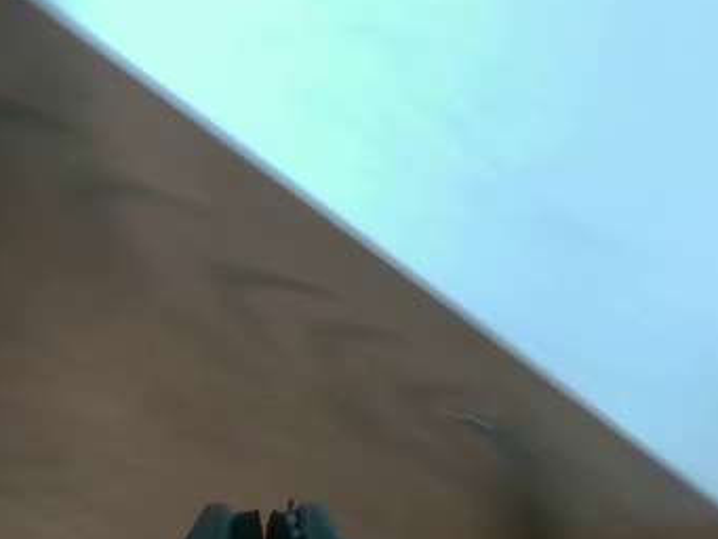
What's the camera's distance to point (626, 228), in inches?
20.9 in
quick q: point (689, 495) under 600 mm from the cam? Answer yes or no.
No
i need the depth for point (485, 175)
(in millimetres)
506 mm
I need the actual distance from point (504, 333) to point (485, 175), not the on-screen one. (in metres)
0.231 m
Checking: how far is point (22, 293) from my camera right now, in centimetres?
36.4 cm
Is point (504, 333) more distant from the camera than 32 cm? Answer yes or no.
Yes
